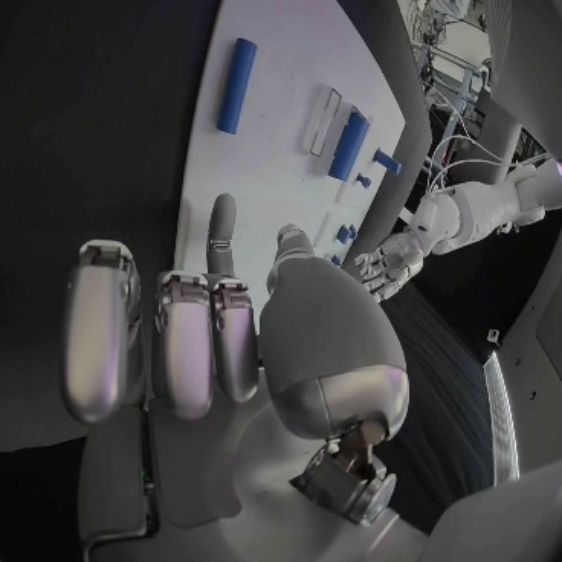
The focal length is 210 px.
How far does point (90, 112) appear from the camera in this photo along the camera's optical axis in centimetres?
6.2

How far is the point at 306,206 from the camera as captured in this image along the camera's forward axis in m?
0.24

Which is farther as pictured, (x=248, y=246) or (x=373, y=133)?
(x=373, y=133)

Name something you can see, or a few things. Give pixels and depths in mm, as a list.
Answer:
- board (289,71): 129 mm

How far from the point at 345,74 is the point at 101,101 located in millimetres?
219

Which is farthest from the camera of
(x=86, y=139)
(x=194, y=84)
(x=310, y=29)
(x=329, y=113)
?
(x=329, y=113)

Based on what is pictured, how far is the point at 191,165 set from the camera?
0.401 feet

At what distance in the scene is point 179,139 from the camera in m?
0.11

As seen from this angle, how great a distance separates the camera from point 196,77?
9.3 cm

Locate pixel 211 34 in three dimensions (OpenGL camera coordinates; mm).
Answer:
(-38, 118, -82)

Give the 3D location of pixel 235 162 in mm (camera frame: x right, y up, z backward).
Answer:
(-34, 74, -146)

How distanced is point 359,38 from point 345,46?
29 mm

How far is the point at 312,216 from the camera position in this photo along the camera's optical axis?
0.862 ft

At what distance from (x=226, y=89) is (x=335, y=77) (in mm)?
126

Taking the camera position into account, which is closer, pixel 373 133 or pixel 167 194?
pixel 167 194

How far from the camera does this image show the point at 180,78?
8.7 centimetres

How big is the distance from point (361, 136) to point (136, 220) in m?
0.22

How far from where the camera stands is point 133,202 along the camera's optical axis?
109mm
